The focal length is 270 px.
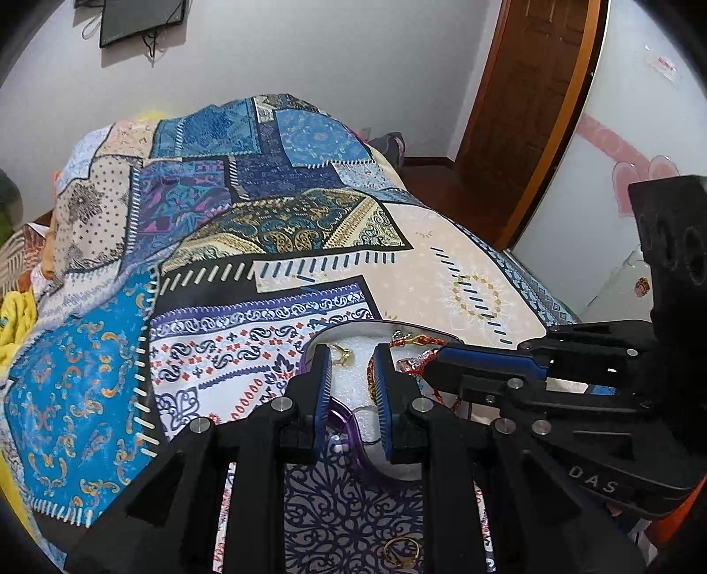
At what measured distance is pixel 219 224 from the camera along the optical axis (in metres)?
0.23

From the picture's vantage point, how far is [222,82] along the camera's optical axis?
88.0cm

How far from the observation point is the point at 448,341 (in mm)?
161

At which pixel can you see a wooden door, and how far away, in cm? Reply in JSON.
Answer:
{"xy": [530, 111], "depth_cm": 115.7}

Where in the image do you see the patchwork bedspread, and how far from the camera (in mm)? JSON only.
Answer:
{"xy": [274, 230], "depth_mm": 222}

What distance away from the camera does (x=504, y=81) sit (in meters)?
1.22

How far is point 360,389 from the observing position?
0.454 feet

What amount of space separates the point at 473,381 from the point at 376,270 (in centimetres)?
14.2

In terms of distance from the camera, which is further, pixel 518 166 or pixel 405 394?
pixel 518 166

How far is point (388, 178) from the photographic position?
1.837 ft

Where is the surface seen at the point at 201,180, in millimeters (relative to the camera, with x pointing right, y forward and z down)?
(-258, 384, -176)

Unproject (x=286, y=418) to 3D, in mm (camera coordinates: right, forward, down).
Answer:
(-20, 71, 40)

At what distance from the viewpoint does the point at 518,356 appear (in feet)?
0.35

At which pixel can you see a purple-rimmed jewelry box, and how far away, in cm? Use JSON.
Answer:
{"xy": [349, 329], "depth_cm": 16.0}

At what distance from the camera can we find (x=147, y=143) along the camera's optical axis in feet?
1.34

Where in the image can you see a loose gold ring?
(400,552)

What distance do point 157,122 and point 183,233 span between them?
0.47 metres

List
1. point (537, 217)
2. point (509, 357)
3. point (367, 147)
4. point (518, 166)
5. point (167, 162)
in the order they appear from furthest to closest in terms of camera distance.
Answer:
point (518, 166) > point (537, 217) > point (367, 147) > point (167, 162) > point (509, 357)

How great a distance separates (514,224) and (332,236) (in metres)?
1.10

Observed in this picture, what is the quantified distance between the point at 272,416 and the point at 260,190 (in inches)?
17.12

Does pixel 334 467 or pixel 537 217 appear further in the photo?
pixel 537 217
